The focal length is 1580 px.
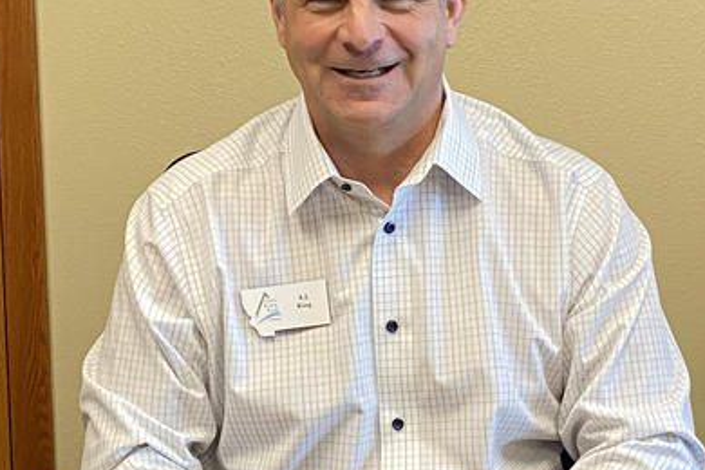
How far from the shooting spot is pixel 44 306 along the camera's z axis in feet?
8.66

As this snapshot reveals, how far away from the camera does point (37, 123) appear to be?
257 cm

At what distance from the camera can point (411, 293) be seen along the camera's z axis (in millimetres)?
1813

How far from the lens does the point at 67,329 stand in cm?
265

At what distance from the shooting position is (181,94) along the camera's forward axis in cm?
255

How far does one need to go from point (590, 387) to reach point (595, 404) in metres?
0.02

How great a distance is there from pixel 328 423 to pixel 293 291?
0.51 feet

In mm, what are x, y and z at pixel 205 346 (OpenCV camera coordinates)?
(-170, 128, 1814)

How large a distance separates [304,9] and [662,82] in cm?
86

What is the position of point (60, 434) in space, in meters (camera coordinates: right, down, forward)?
(-0.50, 0.34, 2.70)

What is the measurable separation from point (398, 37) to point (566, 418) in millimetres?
473

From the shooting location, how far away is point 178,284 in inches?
71.2

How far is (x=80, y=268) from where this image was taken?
8.62ft

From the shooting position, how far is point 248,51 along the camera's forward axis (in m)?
2.52

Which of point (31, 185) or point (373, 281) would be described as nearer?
point (373, 281)

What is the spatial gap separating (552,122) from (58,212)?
0.82 m

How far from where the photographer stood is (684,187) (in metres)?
2.50

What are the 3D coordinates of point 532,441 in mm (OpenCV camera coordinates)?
(210, 241, 1830)

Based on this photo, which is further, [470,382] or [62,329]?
[62,329]

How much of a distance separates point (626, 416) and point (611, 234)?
0.22 metres

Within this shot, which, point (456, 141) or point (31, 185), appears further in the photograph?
point (31, 185)
